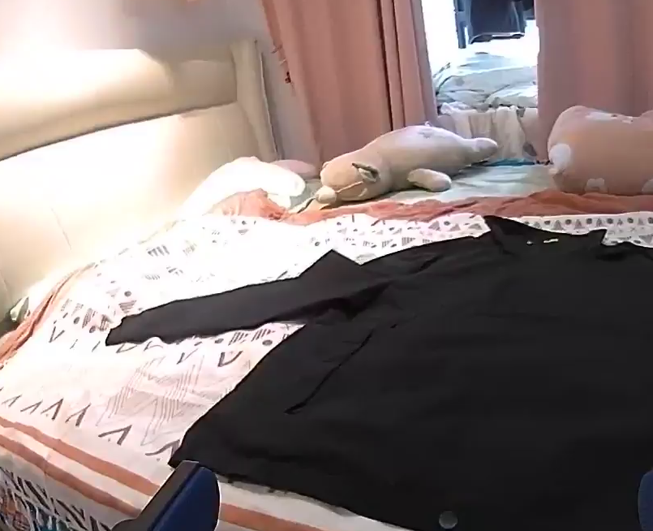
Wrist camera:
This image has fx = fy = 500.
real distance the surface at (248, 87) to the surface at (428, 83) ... 0.8 meters
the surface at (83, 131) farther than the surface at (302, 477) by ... 0.9 meters
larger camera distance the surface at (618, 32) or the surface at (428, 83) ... The surface at (428, 83)
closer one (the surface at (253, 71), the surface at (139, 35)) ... The surface at (139, 35)
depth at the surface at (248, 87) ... 2.1 meters
